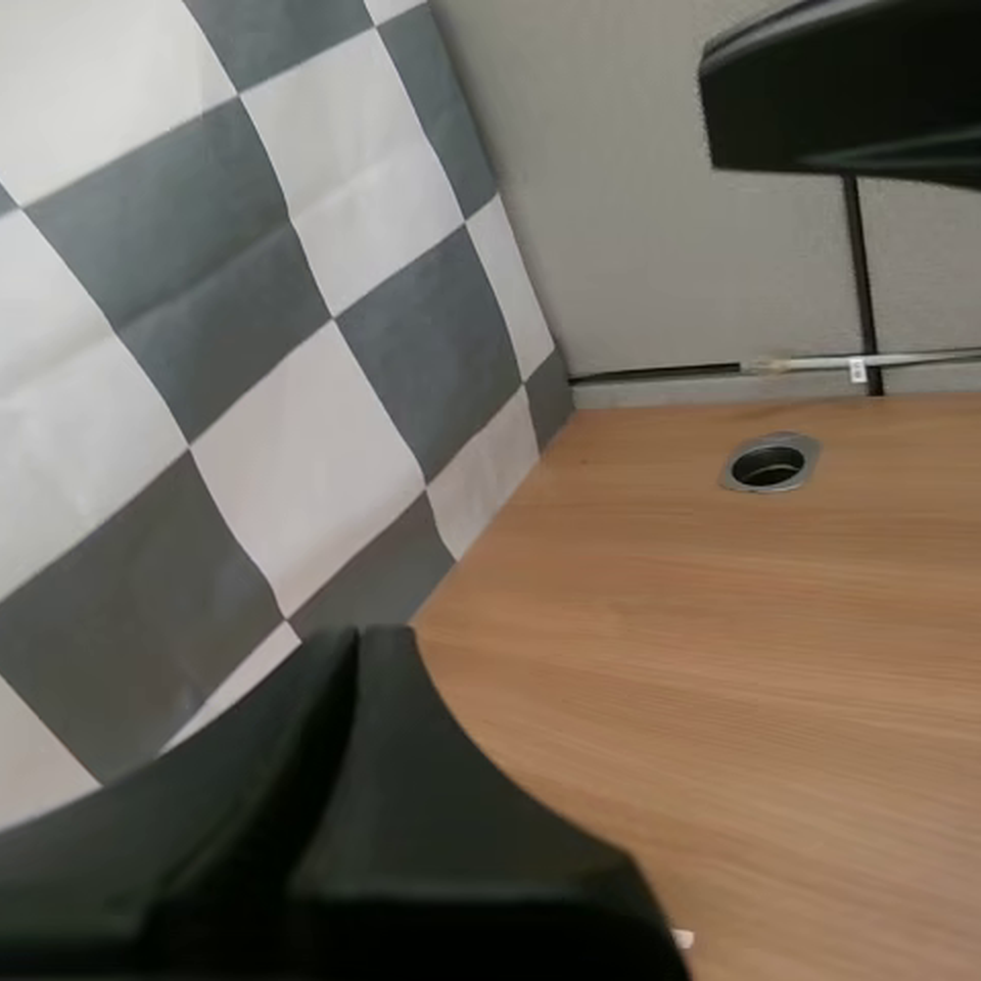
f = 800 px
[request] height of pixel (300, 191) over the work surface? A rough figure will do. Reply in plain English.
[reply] It's 13 inches up.
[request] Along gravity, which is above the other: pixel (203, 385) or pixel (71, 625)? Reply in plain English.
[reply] Pixel (203, 385) is higher.
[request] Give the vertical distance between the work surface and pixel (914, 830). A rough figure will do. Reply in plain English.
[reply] Its height is 0 inches.
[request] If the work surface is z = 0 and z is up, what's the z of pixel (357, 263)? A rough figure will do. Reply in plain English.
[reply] It's 10 inches up.
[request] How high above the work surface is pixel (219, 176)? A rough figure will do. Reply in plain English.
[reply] It's 14 inches up.
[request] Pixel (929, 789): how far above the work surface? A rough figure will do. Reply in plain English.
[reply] It's 0 inches up.
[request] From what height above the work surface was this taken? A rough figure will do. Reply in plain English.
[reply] It's 15 inches up.
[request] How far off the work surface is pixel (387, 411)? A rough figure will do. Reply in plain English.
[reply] Its height is 6 inches.
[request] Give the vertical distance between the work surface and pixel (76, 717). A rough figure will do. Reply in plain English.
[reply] Its height is 6 inches.
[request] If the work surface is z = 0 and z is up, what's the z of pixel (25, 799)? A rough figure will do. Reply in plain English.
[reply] It's 5 inches up.
